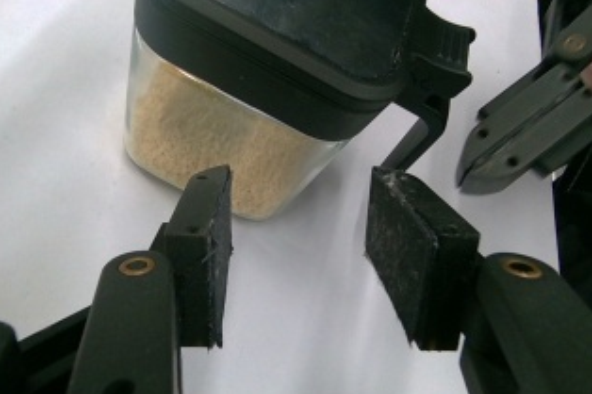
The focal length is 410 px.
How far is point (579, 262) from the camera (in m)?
0.29
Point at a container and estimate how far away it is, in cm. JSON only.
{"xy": [276, 59], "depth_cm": 9.6}
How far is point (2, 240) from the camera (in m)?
0.14
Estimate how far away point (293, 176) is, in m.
0.14
